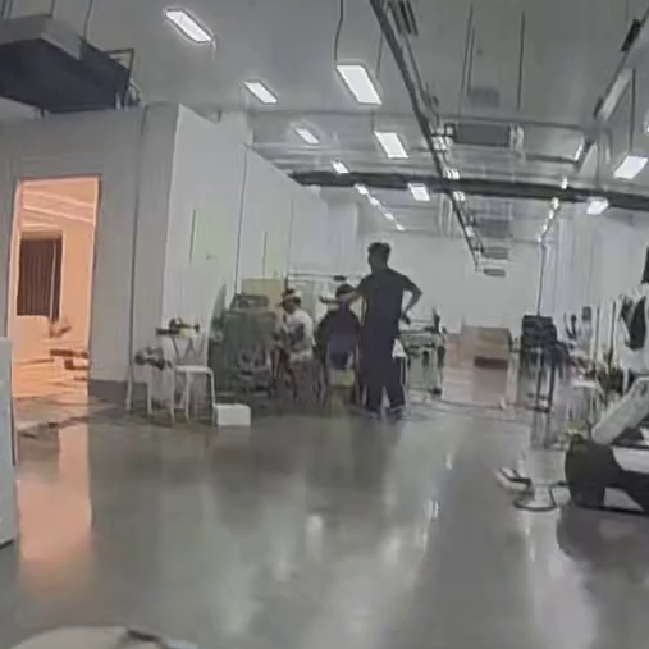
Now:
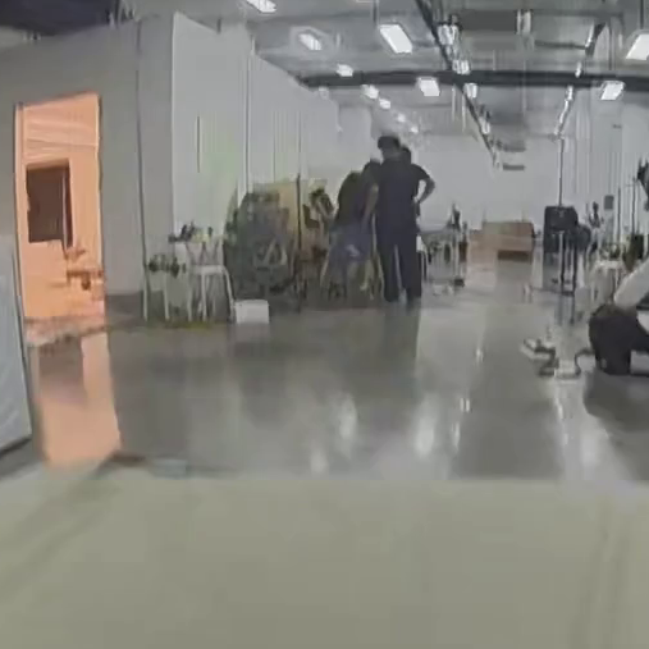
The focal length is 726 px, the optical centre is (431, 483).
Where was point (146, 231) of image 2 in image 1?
[134, 320]
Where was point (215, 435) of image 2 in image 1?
[189, 542]
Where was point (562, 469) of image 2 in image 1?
[532, 608]
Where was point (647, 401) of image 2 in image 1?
[617, 538]
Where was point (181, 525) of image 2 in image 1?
out of view
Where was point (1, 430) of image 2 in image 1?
out of view
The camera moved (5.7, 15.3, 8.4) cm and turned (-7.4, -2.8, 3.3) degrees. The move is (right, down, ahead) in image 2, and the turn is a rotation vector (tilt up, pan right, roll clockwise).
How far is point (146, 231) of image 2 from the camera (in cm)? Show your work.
Same point in image 1: (134, 320)
Lens distortion: too large to triangulate
Estimated depth: about 661.3 cm
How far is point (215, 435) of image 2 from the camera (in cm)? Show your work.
Same point in image 1: (189, 542)
Lens distortion: too large to triangulate
Estimated depth: about 295.7 cm
